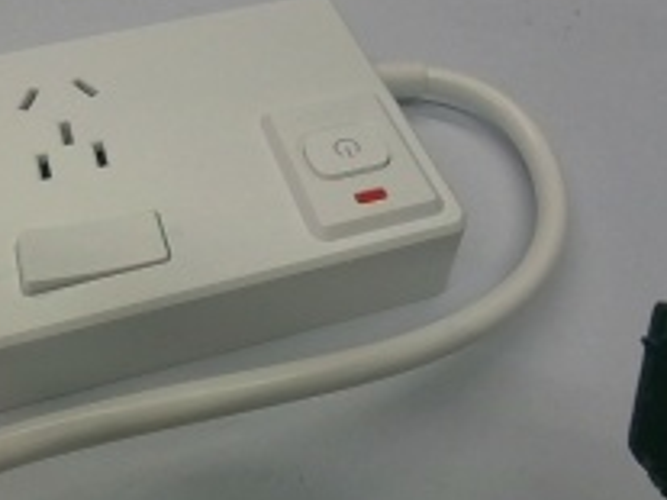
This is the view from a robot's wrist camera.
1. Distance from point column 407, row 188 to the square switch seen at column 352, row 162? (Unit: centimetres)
1.3 centimeters
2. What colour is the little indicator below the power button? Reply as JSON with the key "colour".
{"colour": "red"}
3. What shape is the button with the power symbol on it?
It is a rectangle with rounded corners.
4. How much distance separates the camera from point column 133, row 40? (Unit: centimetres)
17.7 centimeters
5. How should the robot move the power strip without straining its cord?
Grip the strip by its solid body rather than pulling on the cord.
